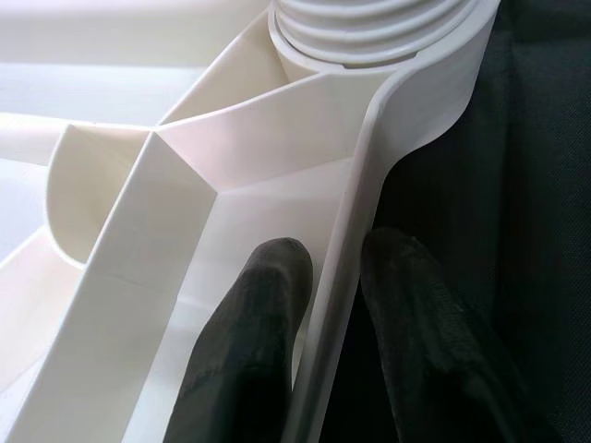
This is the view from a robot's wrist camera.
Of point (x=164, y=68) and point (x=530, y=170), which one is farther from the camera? Point (x=164, y=68).
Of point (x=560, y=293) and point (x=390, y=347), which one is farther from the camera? Point (x=560, y=293).
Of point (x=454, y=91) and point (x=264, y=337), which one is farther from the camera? Point (x=454, y=91).
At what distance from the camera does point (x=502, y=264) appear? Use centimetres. ~11 cm.
